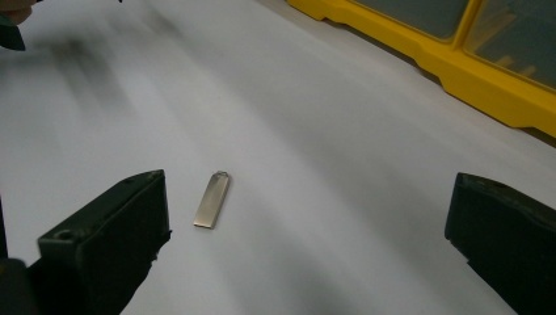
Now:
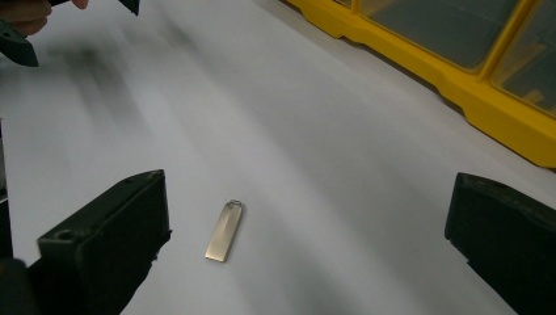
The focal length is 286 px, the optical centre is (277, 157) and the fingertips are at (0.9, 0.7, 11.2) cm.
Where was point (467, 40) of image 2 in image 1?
[439, 10]
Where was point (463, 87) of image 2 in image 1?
[439, 56]
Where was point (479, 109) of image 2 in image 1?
[454, 77]
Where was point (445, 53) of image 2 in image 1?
[420, 25]
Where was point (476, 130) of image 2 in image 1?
[453, 98]
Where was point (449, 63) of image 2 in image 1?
[424, 35]
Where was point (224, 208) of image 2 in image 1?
[211, 179]
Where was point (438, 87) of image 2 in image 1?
[416, 59]
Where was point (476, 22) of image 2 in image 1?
out of view
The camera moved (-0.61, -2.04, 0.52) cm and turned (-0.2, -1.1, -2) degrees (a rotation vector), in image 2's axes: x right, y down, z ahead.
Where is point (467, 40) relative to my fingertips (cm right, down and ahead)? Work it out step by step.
In image 1: (439, 10)
Lens distortion: small
Corrected for the turn = (439, 10) rotated by (0.2, 1.1, 2) degrees = (452, 13)
Disparity in y = 13 − 40 = -27 px
Pixels from centre = 13 − 157 = -144 px
Depth = (focal length × move down − pixels from centre × move ahead) / disparity = (286 × (-2.04) − (-144) × 0.52) / (-27) = (-583.44 − (-74.88)) / (-27) = -508.56 / (-27) = 18.8 cm
Right of the camera ≈ 12.6 cm
Down from the camera ≈ -7.8 cm
From the fingertips = (right, down, depth) − fingertips = (12.6, -7.8, 18.8) − (0.9, 0.7, 11.2) = (11.7, -8.5, 7.6) cm
Between the fingers? no
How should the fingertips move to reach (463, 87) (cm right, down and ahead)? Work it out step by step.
In image 1: (439, 56)
Lens distortion: small
Corrected for the turn = (439, 56) rotated by (0.2, 1.1, 2) degrees = (450, 60)
Disparity in y = 60 − 87 = -27 px
Pixels from centre = 60 − 157 = -97 px
Depth = (focal length × move down − pixels from centre × move ahead) / disparity = (286 × (-2.04) − (-97) × 0.52) / (-27) = (-583.44 − (-50.44)) / (-27) = -533 / (-27) = 19.7 cm
Right of the camera = (x − centre x) × depth / focal length = (463 − 277) × 19.7 / 286 = 12.8 cm
Down from the camera = (y − centre y) × depth / focal length = (87 − 157) × 19.7 / 286 = -4.8 cm
From the fingertips = (right, down, depth) − fingertips = (12.8, -4.8, 19.7) − (0.9, 0.7, 11.2) = (11.9, -5.5, 8.5) cm
Between the fingers? no
